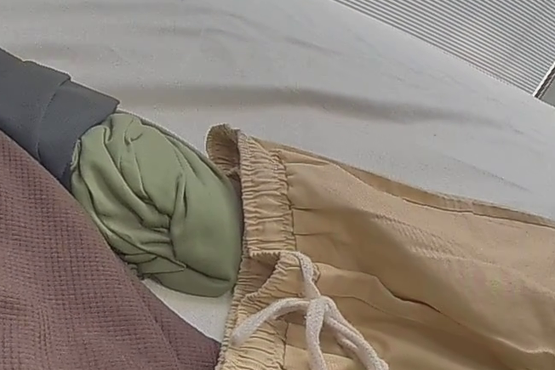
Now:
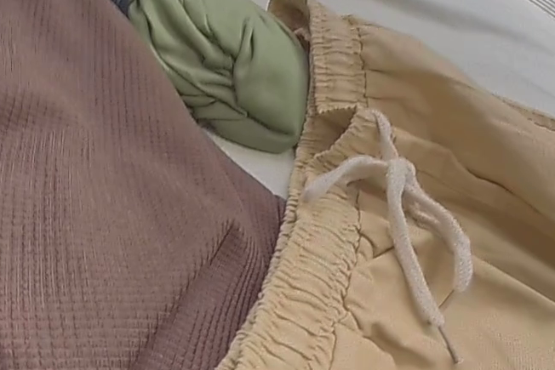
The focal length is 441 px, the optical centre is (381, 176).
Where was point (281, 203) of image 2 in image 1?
[217, 346]
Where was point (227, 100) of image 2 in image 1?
[167, 255]
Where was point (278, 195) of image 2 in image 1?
[215, 338]
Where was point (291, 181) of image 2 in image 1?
[227, 322]
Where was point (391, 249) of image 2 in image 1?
out of view
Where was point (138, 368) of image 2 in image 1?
out of view
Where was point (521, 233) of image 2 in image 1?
[450, 346]
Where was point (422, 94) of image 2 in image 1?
[345, 231]
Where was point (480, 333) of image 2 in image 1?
out of view
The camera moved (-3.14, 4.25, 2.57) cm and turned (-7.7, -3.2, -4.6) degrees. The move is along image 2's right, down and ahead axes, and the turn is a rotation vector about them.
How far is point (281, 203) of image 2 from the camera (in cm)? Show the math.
Match in image 1: (217, 346)
Lens distortion: too large to triangulate
Estimated depth ≈ 19.7 cm
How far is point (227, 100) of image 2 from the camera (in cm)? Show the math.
Match in image 1: (167, 255)
Lens distortion: too large to triangulate
Estimated depth ≈ 21.4 cm
